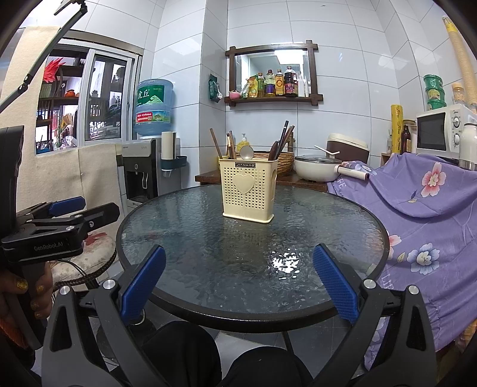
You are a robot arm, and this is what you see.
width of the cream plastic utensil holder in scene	13.8 centimeters
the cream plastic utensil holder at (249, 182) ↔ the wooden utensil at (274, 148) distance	10.1 centimeters
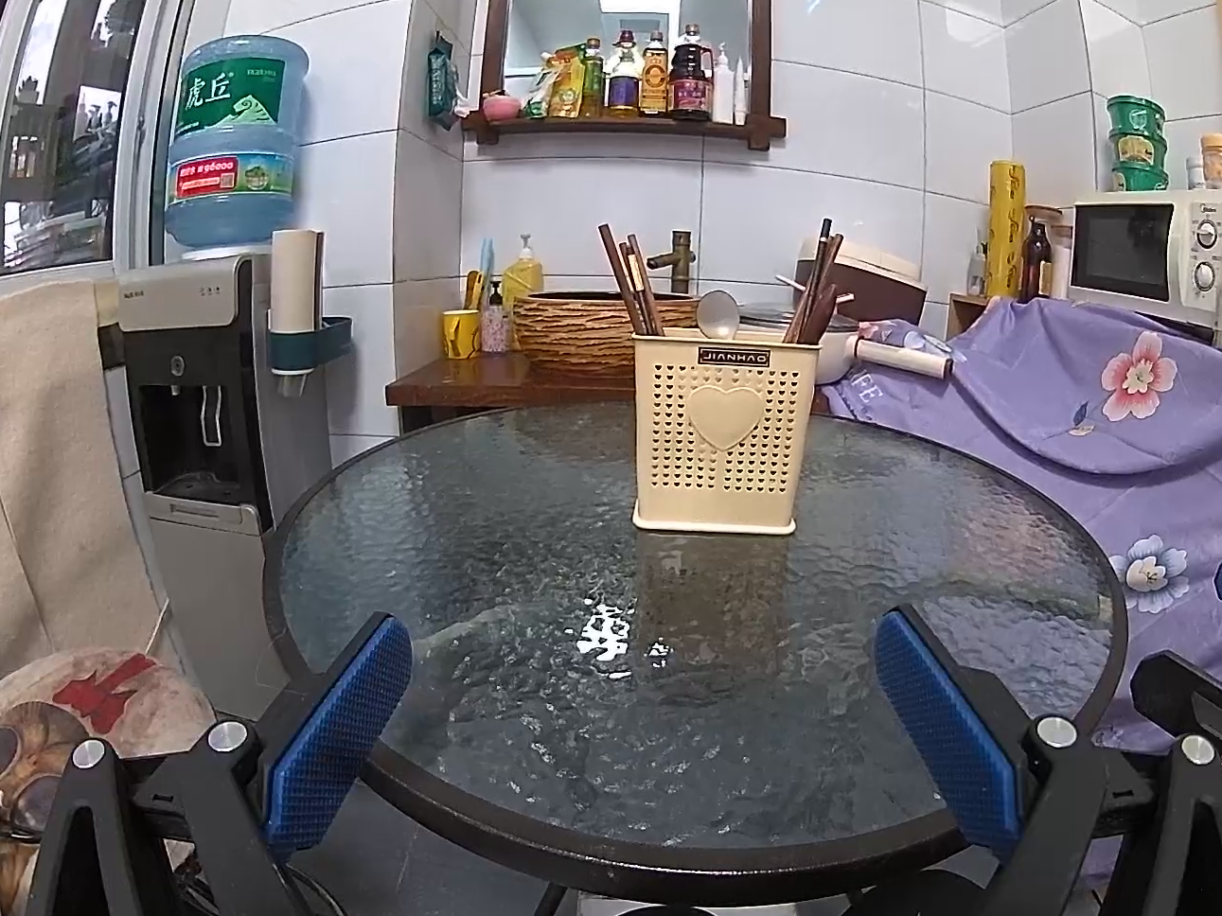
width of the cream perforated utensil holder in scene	13.1 centimeters
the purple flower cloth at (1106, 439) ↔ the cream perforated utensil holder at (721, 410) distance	73.3 centimeters
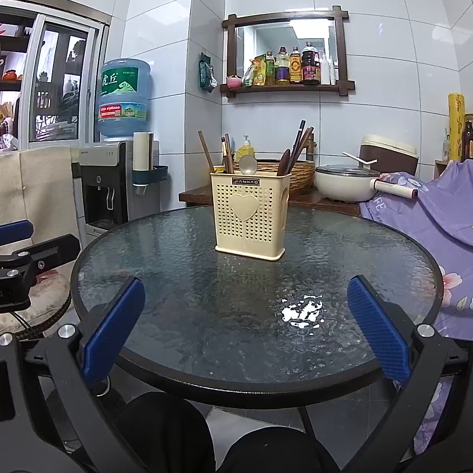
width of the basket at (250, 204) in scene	13.8 centimeters
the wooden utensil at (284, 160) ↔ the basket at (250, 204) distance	10.0 centimeters
